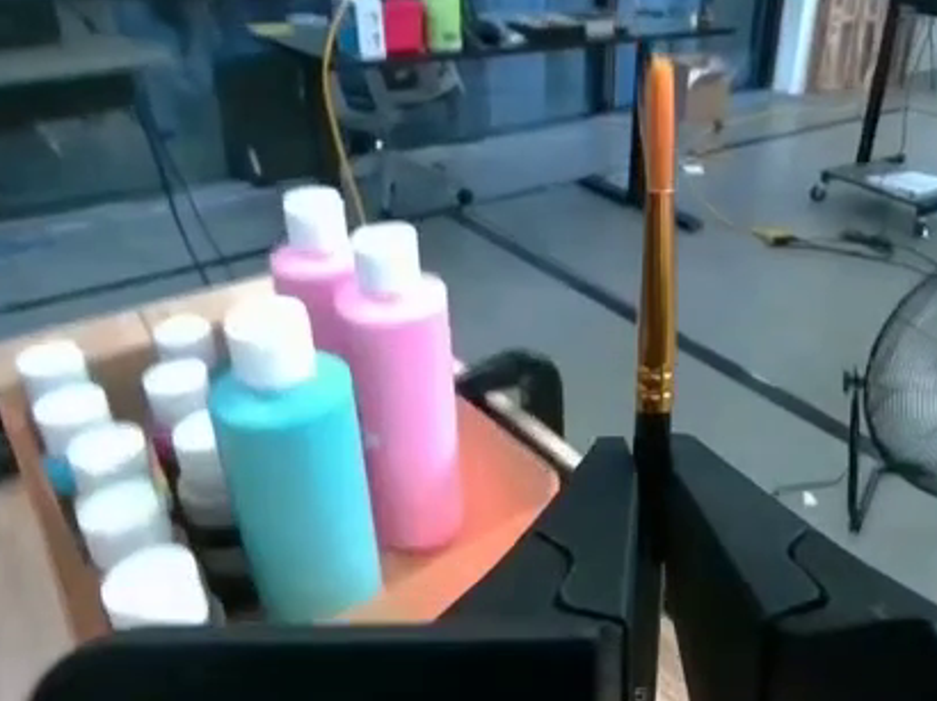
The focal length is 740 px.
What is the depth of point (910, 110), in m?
4.179
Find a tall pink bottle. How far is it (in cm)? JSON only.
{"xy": [394, 302], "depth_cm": 31.9}
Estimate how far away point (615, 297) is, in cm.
250.4
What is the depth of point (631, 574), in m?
0.067
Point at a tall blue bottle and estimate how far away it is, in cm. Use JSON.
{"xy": [282, 400], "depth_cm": 25.3}
